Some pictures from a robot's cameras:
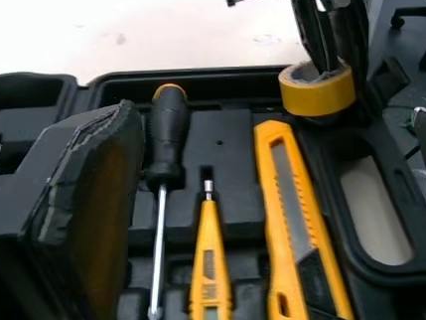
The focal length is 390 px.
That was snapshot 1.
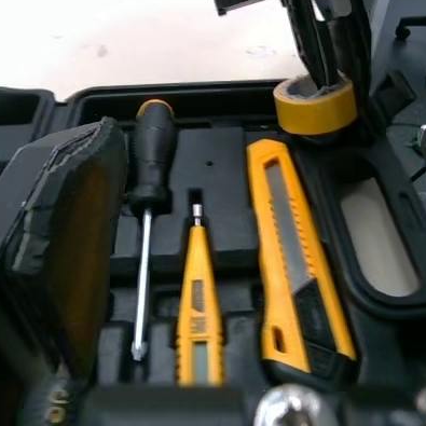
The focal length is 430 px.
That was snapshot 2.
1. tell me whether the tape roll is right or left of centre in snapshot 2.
Right
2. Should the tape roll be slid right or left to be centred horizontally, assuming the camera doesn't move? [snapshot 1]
Left
